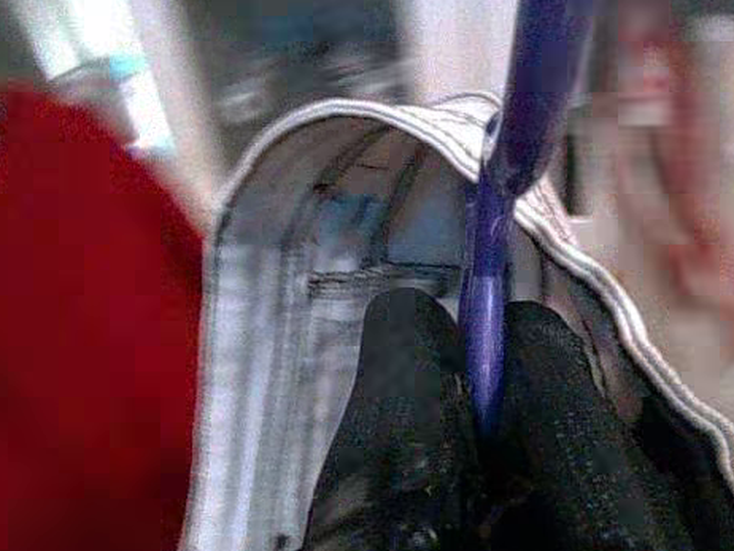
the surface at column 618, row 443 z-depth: 63 mm
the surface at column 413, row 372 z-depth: 71 mm
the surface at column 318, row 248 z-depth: 158 mm
